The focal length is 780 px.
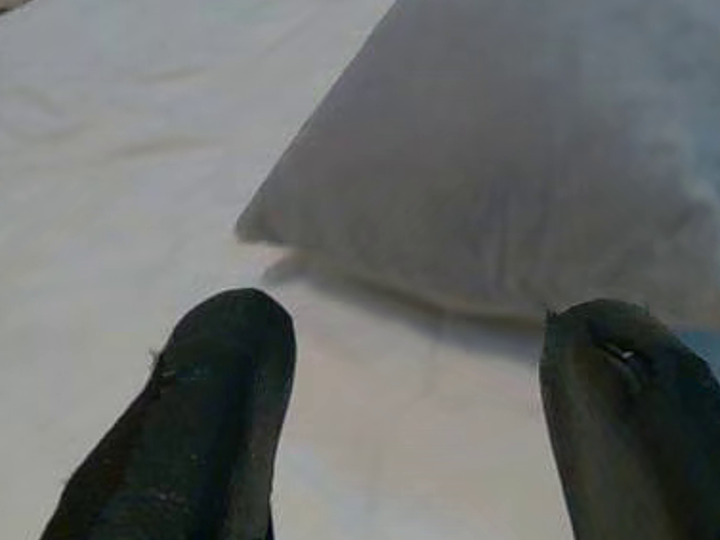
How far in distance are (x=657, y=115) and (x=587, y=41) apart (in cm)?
4.5

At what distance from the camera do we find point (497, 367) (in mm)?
383

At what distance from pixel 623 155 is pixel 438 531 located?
170mm

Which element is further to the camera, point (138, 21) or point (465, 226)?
point (138, 21)

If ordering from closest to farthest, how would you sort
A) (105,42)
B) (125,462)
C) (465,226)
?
(125,462)
(465,226)
(105,42)

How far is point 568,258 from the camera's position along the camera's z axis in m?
0.30

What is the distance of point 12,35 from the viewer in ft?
3.09

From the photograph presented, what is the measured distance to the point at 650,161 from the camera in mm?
285

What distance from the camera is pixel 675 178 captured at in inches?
11.05

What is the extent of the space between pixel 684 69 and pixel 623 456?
0.876ft

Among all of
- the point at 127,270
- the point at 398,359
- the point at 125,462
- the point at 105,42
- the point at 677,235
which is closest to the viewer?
the point at 125,462

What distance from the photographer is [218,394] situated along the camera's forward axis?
0.247 ft

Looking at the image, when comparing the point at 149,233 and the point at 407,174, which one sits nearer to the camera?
the point at 407,174

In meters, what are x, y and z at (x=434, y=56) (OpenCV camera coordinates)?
(0.033, -0.096, 0.356)

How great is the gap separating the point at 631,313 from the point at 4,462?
0.43 meters

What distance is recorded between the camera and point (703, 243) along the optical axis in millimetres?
273

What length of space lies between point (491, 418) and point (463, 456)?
0.076 ft

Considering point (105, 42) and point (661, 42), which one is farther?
point (105, 42)

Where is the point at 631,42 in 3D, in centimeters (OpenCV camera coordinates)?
(10.6, -8.9, 30.9)

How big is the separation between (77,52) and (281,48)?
0.28m

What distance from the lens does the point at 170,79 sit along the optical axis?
0.73 m

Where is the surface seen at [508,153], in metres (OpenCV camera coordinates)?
(0.059, -0.046, 0.312)

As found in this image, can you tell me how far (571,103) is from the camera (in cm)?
30.1
